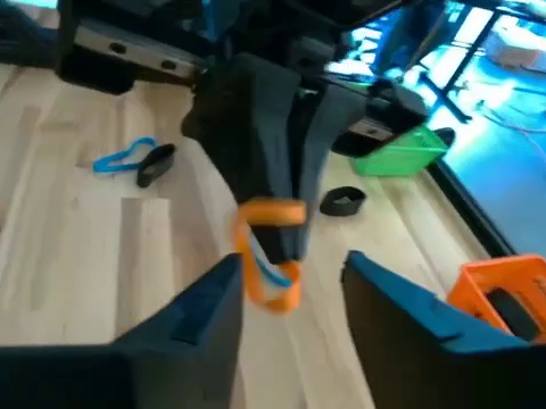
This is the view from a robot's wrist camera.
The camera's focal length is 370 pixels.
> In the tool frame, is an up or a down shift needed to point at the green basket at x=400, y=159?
down
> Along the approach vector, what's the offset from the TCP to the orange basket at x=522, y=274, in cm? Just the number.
22.1
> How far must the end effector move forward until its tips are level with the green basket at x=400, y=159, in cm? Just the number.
35.7
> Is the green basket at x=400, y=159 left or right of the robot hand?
right
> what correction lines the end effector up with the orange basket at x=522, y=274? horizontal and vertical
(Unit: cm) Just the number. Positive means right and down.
[+24.6, +13.7]
